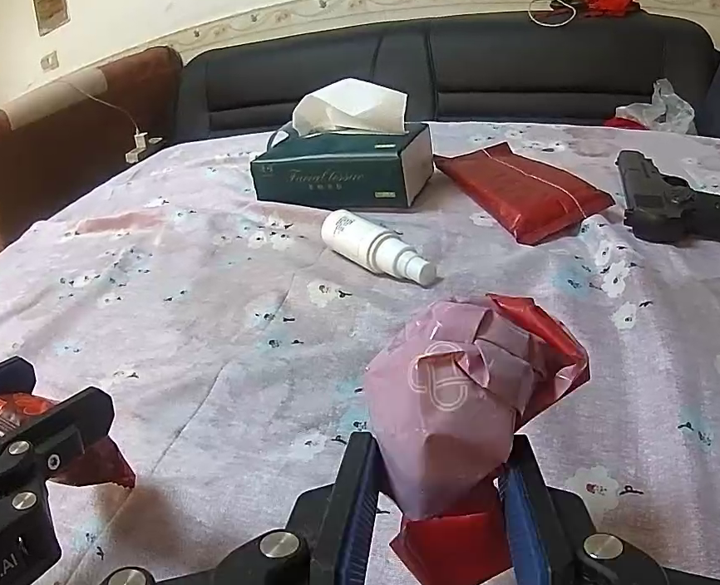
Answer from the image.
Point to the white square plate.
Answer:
The camera can't see the white square plate from here.
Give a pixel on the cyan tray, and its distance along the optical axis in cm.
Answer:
There isn't a cyan tray in this view.
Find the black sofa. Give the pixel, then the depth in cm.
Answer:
<461, 73>, 132 centimetres
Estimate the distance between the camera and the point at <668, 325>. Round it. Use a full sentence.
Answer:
Measured from the camera, the point at <668, 325> is 23 centimetres away.
